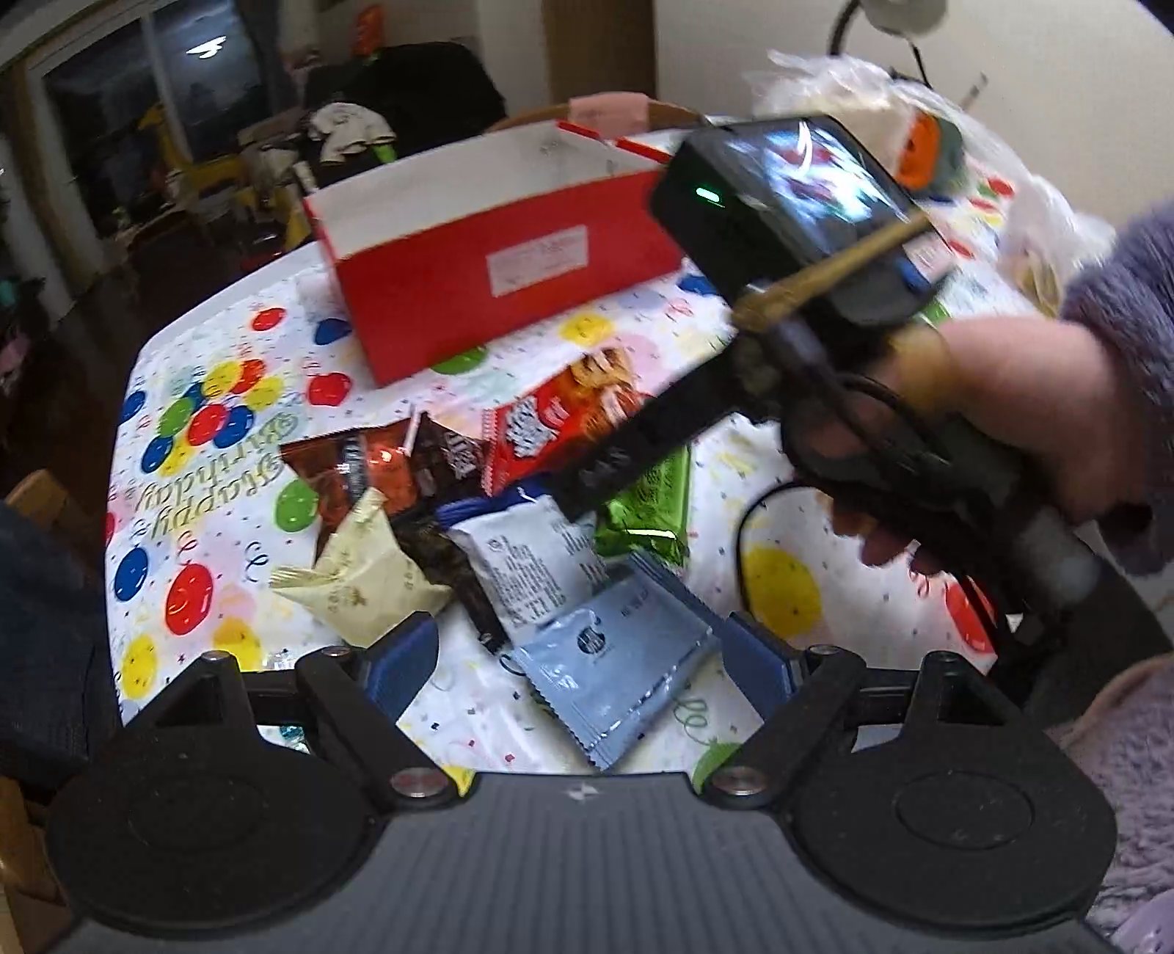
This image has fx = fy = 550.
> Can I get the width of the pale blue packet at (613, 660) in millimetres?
56
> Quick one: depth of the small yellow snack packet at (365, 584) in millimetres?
211
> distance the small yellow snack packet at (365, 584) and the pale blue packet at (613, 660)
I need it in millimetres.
107
